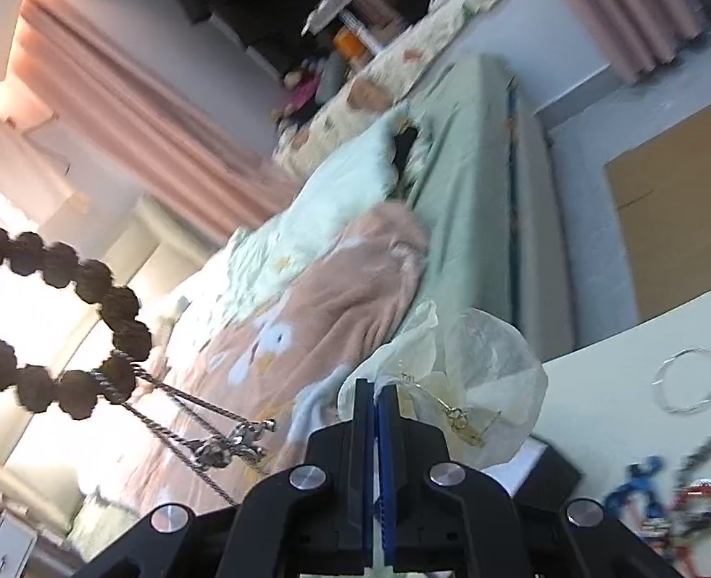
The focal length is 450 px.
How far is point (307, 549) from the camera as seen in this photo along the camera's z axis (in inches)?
2.71

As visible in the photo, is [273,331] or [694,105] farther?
[694,105]

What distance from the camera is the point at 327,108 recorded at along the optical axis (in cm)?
186.4

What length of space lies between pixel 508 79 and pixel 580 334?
0.96 metres

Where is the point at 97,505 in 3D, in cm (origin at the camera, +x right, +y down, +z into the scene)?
(-101.5, 85.3, 138.6)

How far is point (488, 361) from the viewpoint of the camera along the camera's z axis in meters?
0.14

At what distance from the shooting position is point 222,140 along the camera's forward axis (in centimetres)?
205.6

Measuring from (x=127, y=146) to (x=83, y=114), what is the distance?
360mm

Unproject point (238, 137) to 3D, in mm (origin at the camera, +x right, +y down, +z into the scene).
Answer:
(-607, -777, 2158)

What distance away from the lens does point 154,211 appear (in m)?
2.44

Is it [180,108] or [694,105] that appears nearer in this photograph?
[694,105]

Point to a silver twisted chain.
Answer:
(204, 430)

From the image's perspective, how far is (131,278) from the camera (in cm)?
232.8

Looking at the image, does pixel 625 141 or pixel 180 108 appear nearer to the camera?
pixel 625 141

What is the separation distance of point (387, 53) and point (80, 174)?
1.98m

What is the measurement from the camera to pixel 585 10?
3.614ft

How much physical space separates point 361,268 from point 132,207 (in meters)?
2.30

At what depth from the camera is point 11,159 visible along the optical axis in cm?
201.8
